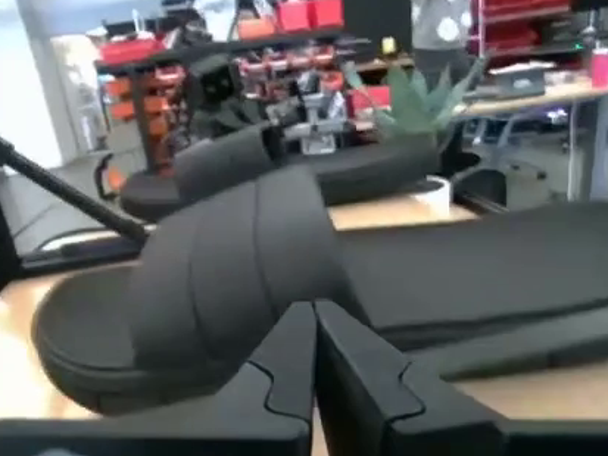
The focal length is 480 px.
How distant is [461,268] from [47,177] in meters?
0.645

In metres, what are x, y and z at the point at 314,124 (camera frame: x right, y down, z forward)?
(0.039, -0.442, 2.057)

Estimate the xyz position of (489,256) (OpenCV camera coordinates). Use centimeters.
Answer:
(7.2, 1.1, 19.3)

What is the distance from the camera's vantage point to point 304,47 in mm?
2041

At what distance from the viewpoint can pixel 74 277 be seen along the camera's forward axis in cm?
22.1

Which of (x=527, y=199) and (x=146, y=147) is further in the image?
(x=527, y=199)

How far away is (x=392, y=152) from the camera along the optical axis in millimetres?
376

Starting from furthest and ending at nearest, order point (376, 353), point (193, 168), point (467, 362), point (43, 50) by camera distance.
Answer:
1. point (43, 50)
2. point (193, 168)
3. point (467, 362)
4. point (376, 353)

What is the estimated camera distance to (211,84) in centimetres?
55.8

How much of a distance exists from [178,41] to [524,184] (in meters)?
2.343

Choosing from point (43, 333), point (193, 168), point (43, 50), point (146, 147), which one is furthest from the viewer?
point (43, 50)

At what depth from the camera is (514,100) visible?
2179mm

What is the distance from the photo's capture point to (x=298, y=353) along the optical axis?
76 millimetres

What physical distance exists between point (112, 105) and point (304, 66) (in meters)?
1.032

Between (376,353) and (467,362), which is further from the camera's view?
(467,362)

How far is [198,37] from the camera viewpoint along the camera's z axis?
199.4 centimetres

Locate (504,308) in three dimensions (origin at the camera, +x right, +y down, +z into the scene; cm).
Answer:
(6.4, 2.6, 15.8)

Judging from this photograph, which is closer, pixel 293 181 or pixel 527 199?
pixel 293 181

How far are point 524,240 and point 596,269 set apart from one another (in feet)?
0.104

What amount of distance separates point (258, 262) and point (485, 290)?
80 mm

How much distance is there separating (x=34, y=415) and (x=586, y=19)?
426.7cm

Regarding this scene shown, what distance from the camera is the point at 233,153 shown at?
34.7 centimetres

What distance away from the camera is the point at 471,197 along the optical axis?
741mm
